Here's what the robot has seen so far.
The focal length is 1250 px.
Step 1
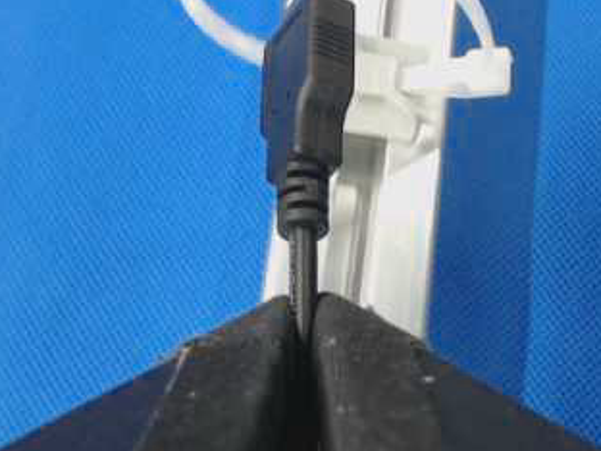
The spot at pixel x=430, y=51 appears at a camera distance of 23 centimetres.
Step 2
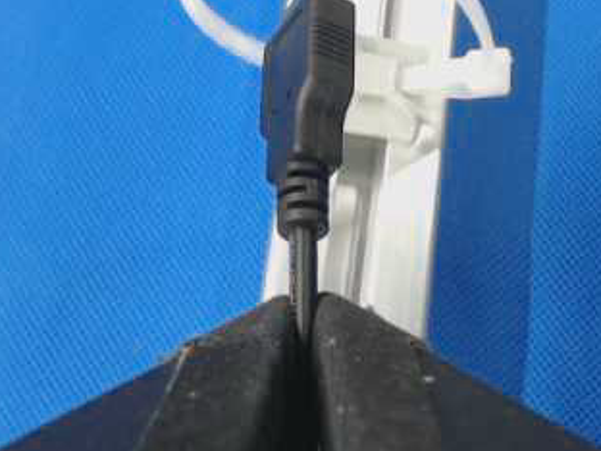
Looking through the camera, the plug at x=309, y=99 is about 16 centimetres away.
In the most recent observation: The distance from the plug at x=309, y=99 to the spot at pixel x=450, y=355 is 9 centimetres.
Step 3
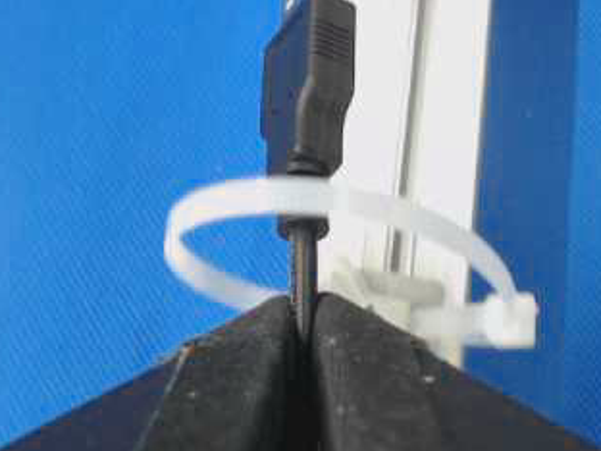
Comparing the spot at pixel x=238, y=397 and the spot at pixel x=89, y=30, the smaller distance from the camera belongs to the spot at pixel x=238, y=397.
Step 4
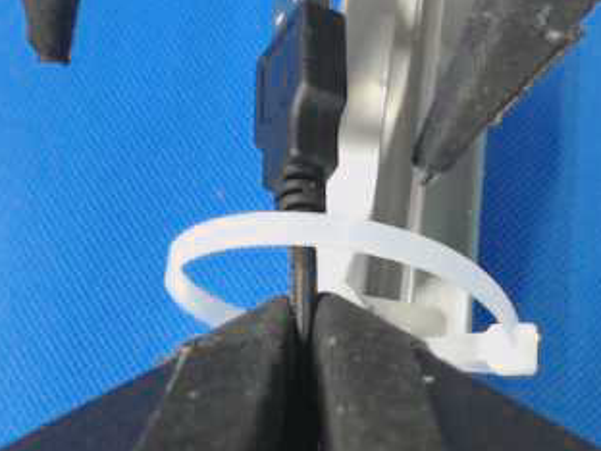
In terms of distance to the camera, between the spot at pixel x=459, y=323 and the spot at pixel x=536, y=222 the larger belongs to the spot at pixel x=536, y=222.
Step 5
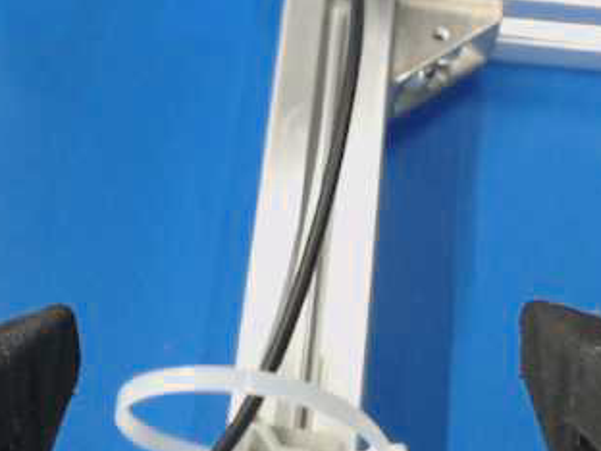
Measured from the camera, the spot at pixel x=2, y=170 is 34 centimetres away.
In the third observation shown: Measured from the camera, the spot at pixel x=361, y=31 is 23 centimetres away.
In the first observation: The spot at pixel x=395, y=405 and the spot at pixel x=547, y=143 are 17 centimetres apart.
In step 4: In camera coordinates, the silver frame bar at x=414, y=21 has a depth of 24 centimetres.
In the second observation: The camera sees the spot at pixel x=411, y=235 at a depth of 22 centimetres.
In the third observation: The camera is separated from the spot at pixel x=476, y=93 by 23 centimetres.
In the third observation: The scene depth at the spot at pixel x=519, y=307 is 19 centimetres.
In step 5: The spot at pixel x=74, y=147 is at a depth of 34 centimetres.
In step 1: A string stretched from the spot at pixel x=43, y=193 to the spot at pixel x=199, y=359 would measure 14 centimetres.
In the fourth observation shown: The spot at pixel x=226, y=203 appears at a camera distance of 25 centimetres.
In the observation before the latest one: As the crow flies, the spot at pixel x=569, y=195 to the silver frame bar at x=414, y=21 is 5 centimetres.
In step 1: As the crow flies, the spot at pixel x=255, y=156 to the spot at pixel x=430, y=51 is 5 centimetres.
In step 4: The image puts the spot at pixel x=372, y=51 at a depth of 23 centimetres.
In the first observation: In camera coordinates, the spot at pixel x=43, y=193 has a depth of 25 centimetres.
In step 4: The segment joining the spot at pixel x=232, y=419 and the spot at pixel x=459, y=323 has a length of 10 centimetres.
